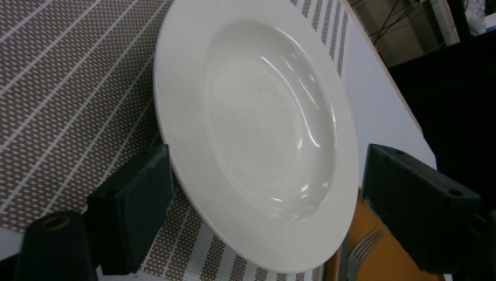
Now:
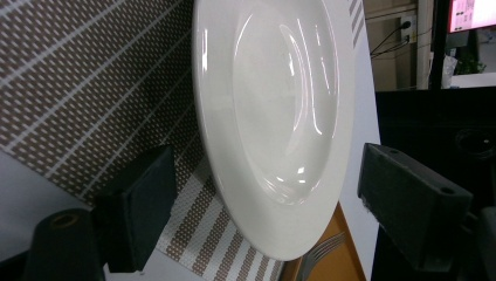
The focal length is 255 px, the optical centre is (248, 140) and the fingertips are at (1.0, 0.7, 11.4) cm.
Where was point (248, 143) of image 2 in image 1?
[238, 171]
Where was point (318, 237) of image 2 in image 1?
[337, 242]
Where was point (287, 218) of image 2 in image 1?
[296, 233]
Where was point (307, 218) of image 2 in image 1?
[320, 229]
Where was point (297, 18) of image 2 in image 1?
[270, 50]
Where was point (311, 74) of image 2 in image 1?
[295, 93]
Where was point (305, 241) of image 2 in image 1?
[322, 250]
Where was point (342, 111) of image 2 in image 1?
[338, 120]
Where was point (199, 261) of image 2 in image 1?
out of view
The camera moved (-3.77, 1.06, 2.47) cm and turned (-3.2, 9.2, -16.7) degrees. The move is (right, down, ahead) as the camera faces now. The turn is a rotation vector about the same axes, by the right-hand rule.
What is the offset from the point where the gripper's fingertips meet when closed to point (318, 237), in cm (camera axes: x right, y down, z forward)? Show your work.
Match in image 1: (337, 242)
Lens distortion: small
Without the rotation = (337, 242) rotated by (3.2, -9.2, 16.7) degrees = (264, 237)
Shift in x = 264 - 318 = -54 px
Pixels from centre = 264 - 248 = 16 px
Depth = (focal length * move right - pixels from centre * move ahead) / shift = (255 * (-3.77) - 16 * 2.47) / (-54) = (-961.35 - 39.52) / (-54) = -1000.87 / (-54) = 18.5 cm
Right of the camera = (x - centre x) * depth / focal length = (318 - 248) * 18.5 / 255 = 5.1 cm
Down from the camera = (y - centre y) * depth / focal length = (237 - 140) * 18.5 / 255 = 7.0 cm
Offset = (right, down, depth) - fingertips = (5.1, 7.0, 18.5) - (1.0, 0.7, 11.4) = (4.1, 6.3, 7.1) cm
Between the fingers? no
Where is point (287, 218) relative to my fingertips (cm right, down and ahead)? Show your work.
Match in image 1: (296, 233)
Lens distortion: small
Without the rotation = (296, 233) rotated by (3.2, -9.2, 16.7) degrees = (229, 220)
Shift in x = 229 - 287 = -58 px
Pixels from centre = 229 - 248 = -19 px
Depth = (focal length * move right - pixels from centre * move ahead) / shift = (255 * (-3.77) - (-19) * 2.47) / (-58) = (-961.35 - (-46.93)) / (-58) = -914.42 / (-58) = 15.8 cm
Right of the camera = (x - centre x) * depth / focal length = (287 - 248) * 15.8 / 255 = 2.4 cm
Down from the camera = (y - centre y) * depth / focal length = (218 - 140) * 15.8 / 255 = 4.8 cm
Offset = (right, down, depth) - fingertips = (2.4, 4.8, 15.8) - (1.0, 0.7, 11.4) = (1.4, 4.1, 4.4) cm
Between the fingers? no
